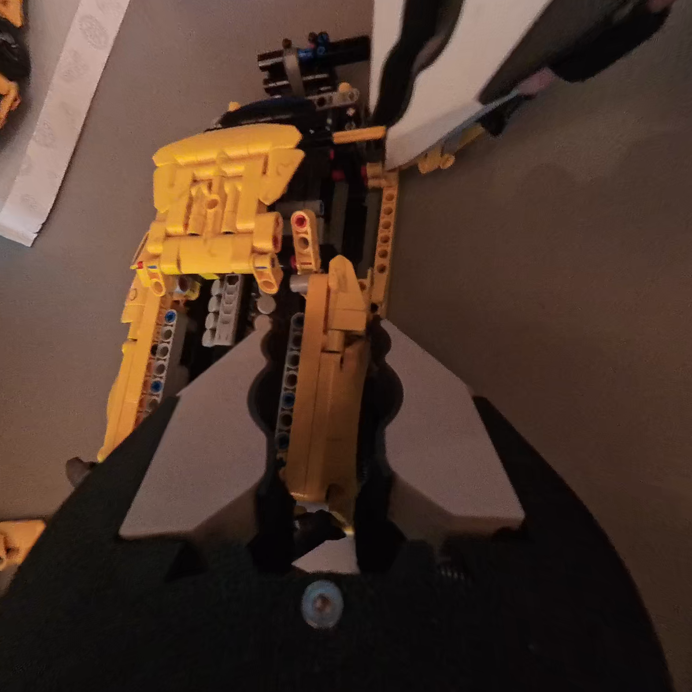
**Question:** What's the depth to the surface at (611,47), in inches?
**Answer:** ~4.2 inches

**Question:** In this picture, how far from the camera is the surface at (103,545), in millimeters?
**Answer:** ~57 millimeters

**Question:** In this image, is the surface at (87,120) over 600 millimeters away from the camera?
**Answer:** no

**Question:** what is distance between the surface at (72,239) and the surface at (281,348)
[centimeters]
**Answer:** ~22.2 centimeters

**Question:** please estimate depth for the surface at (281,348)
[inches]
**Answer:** ~5.7 inches

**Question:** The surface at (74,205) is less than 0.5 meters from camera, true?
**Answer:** yes

